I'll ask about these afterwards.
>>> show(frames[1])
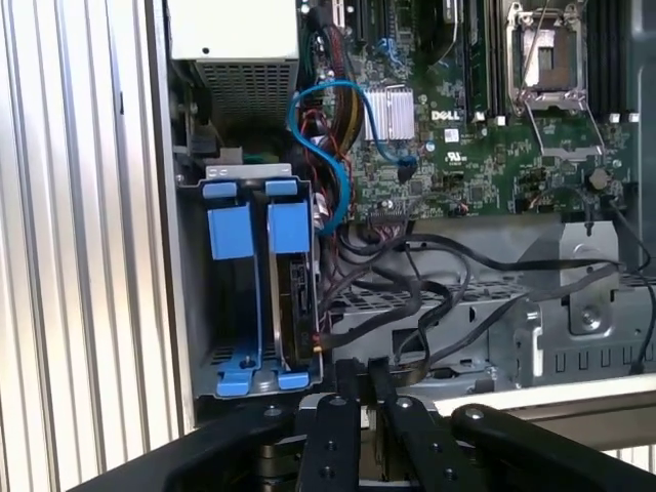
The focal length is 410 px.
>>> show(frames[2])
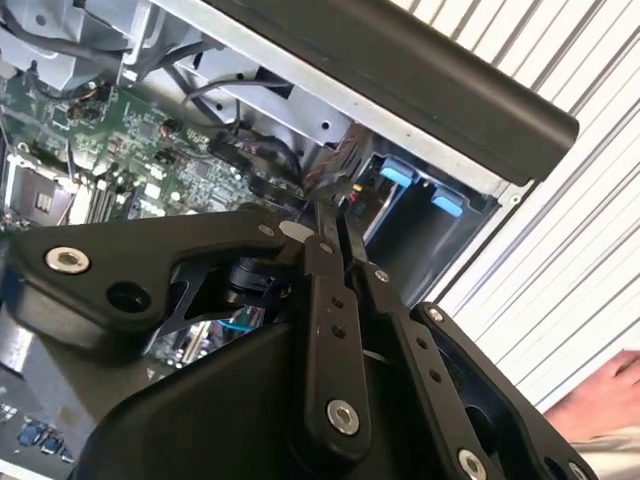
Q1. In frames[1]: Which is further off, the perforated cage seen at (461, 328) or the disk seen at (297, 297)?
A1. the perforated cage

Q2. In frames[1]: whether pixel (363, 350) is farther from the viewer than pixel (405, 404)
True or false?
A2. true

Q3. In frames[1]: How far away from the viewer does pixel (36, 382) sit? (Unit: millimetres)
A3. 332 mm

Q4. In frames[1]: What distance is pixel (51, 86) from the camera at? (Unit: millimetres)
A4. 328 mm

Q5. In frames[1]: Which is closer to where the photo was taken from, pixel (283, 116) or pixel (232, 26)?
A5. pixel (232, 26)

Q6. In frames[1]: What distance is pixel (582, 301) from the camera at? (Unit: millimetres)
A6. 310 mm

